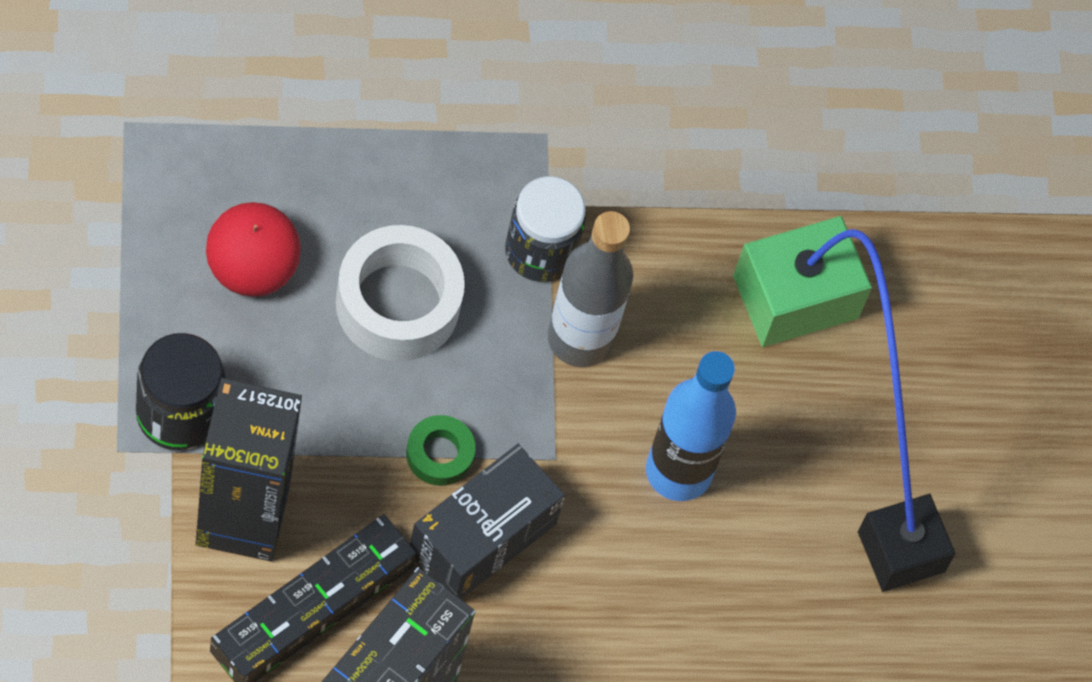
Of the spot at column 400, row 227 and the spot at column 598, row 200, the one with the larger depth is the spot at column 598, row 200.
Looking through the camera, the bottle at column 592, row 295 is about 3.53 m away.
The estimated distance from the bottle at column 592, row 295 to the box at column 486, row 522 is 0.21 m.
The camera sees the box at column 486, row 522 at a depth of 3.52 m.
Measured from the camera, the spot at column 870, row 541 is 3.60 m away.
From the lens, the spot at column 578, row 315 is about 3.57 m away.
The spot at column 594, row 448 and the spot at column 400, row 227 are 0.26 m apart.
